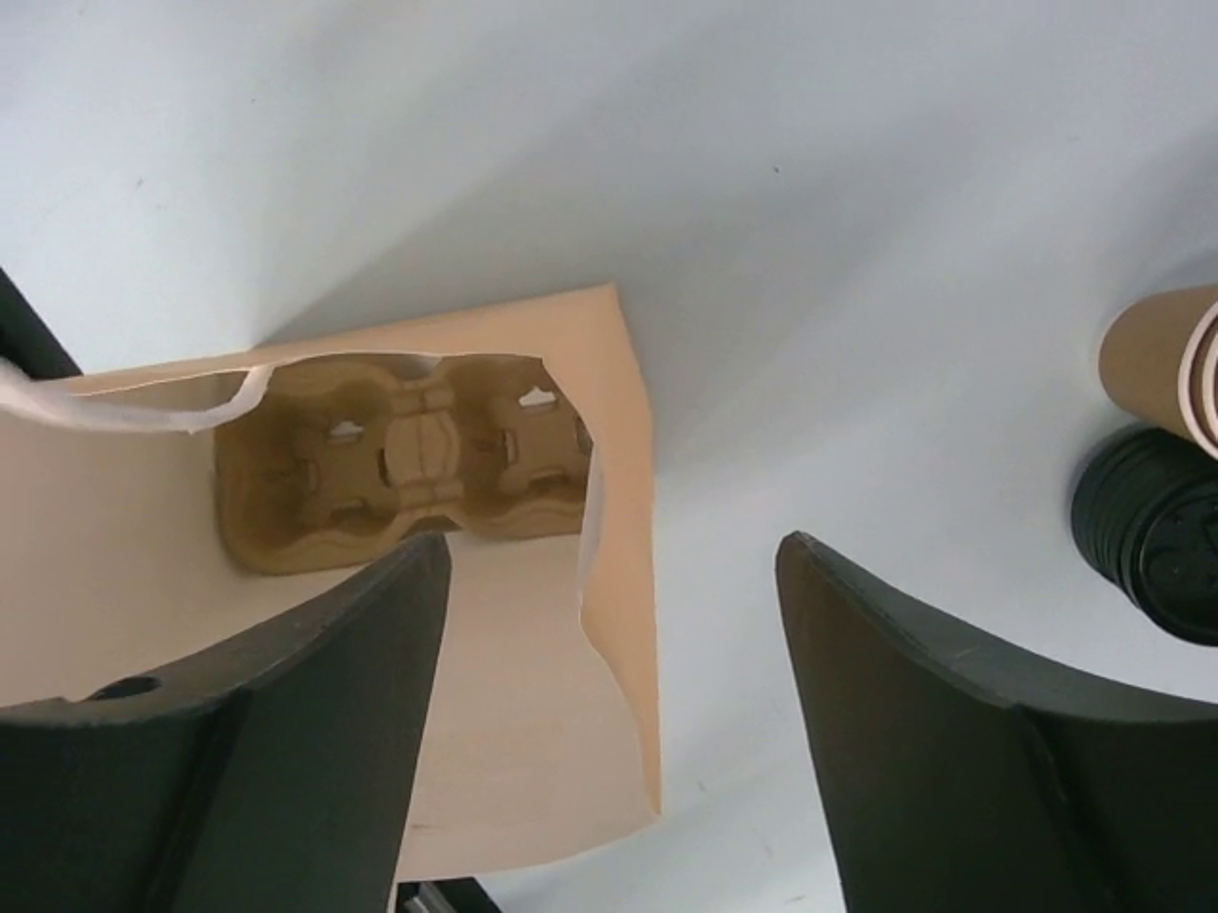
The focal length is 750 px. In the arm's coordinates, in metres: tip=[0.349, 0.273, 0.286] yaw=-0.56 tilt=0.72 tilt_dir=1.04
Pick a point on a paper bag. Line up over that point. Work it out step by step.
Paper bag: pixel (128, 533)
Spot straight below the gripper: (630, 411)
Offset right in the image: about -0.211 m
Offset up in the image: about -0.039 m
Image right, in the arm's axes = (cos(yaw), sin(yaw)) = (cos(-0.56), sin(-0.56)) = (0.847, -0.531)
Image up, in the arm's axes = (-sin(yaw), cos(yaw)) = (0.531, 0.847)
Move = offset right * image right + offset up * image up = -0.211 * (0.847, -0.531) + (-0.039) * (0.531, 0.847) = (-0.199, 0.079) m
Goal = tip + move = (0.349, 0.273) + (-0.199, 0.079) = (0.150, 0.352) m
Distance to move = sqrt((-0.199)^2 + 0.079^2) = 0.214 m
Lined up before the move (within 0.02 m)? 0.214 >= 0.02, so no
